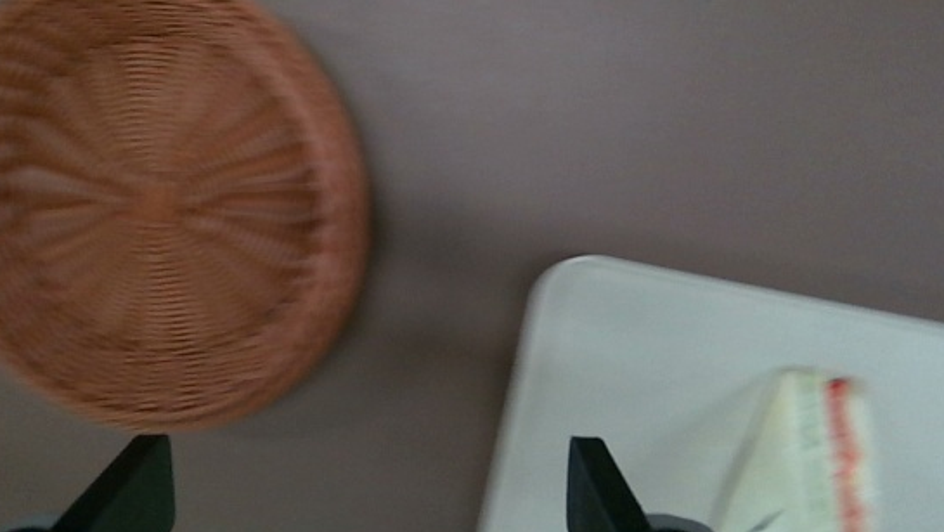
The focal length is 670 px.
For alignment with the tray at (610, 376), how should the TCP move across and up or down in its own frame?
The gripper should go 137 millimetres to the right and 92 millimetres down.
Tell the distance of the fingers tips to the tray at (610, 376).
It measures 317 millimetres.
